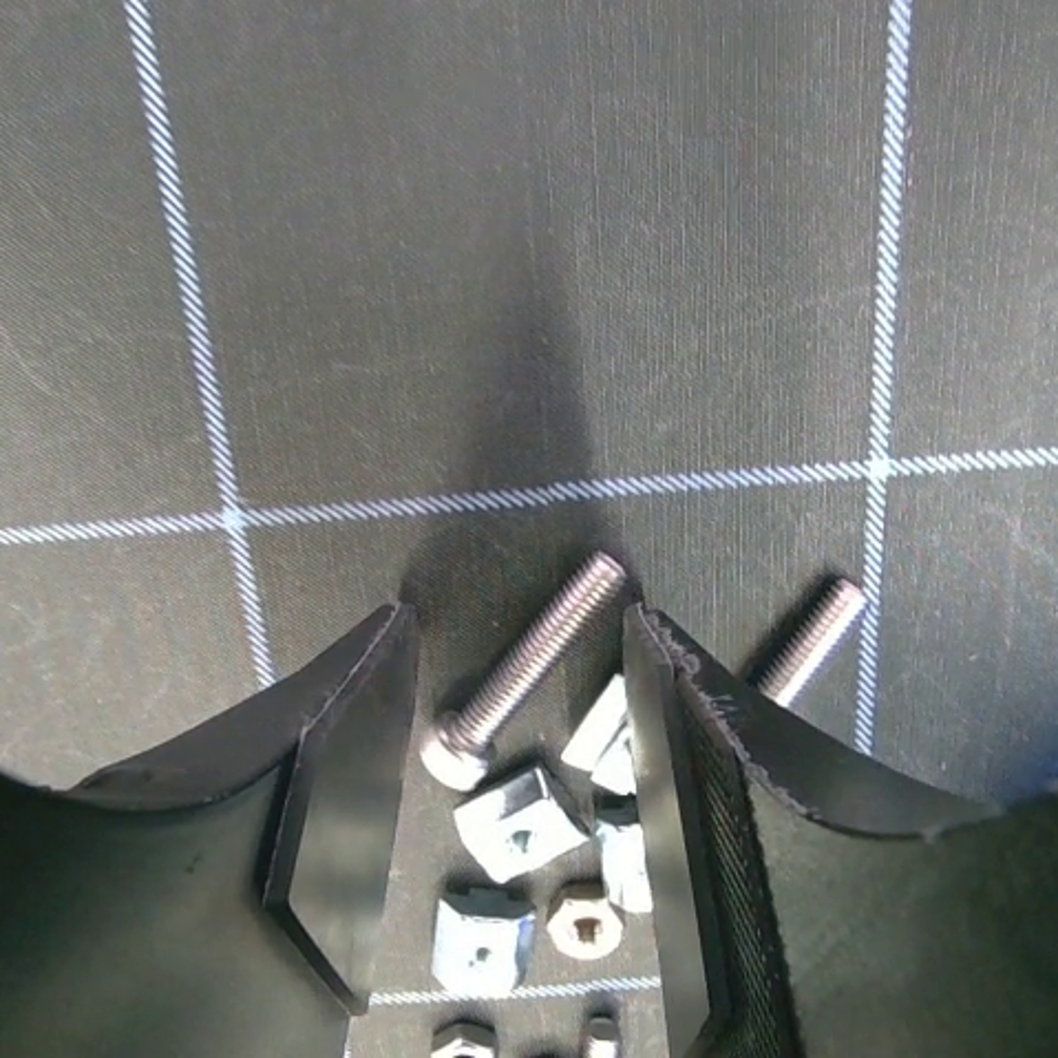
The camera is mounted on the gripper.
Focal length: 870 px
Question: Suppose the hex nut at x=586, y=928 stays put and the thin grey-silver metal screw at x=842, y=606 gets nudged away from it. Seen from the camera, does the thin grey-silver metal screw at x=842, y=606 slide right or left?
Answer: right

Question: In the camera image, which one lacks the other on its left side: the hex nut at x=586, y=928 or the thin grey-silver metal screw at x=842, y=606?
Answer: the hex nut

